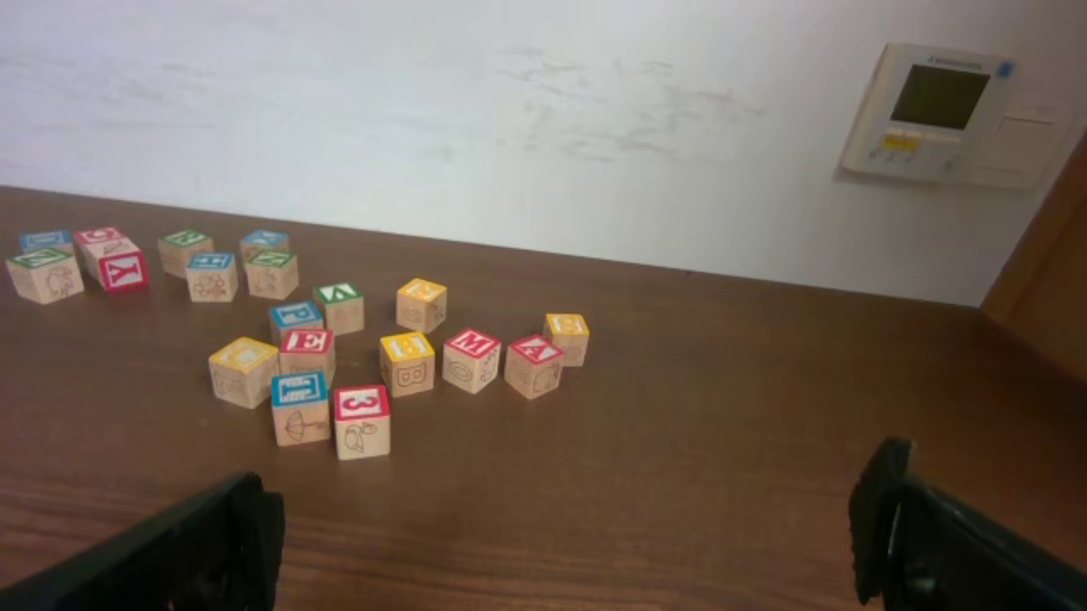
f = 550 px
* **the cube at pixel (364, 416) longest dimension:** 4 centimeters
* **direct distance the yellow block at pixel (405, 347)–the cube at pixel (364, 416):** 8 centimeters
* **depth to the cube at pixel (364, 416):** 32 centimeters
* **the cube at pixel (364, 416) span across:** 3 centimeters
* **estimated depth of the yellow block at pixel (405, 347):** 38 centimeters
